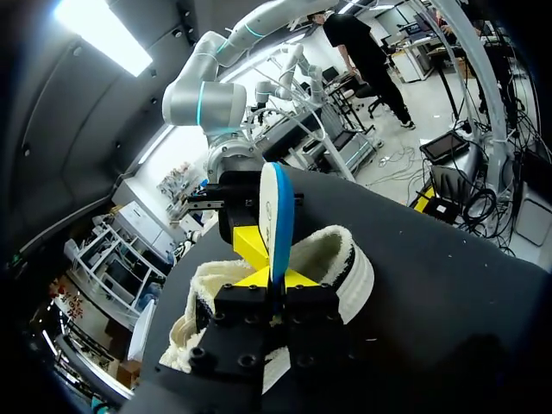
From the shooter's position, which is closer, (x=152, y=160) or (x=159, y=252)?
(x=159, y=252)

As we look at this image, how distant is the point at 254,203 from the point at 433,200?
1015 millimetres

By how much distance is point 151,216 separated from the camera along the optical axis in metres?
3.841

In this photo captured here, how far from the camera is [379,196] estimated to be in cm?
20.5

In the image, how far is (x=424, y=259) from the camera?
0.359 ft

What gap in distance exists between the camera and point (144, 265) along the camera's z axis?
278.6 centimetres

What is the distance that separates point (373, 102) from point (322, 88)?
1924 mm

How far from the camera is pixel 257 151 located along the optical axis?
28.6 centimetres

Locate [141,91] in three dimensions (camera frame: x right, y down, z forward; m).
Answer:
(-2.912, -2.382, 2.526)

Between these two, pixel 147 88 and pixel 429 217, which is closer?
pixel 429 217

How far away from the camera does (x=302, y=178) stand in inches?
16.29

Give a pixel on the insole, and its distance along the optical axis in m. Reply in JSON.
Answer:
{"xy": [279, 215], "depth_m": 0.092}

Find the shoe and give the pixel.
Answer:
[341,260]

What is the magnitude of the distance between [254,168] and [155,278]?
3.728 meters

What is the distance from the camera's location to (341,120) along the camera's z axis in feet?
5.838

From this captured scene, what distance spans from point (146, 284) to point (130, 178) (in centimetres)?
308.0

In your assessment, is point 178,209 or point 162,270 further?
point 178,209

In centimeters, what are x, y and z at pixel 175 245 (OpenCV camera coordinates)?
(-237.1, 98.6, 367.6)

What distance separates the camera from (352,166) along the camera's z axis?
1.620 meters
